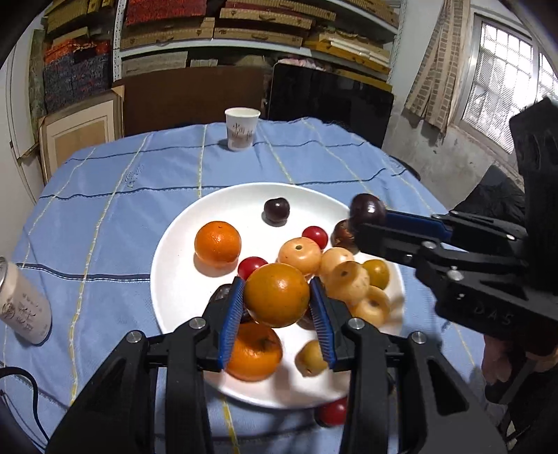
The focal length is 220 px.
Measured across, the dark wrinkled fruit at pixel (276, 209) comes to 0.03 meters.
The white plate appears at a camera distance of 0.18 meters.
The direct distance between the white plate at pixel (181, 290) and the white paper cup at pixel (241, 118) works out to 0.33 meters.
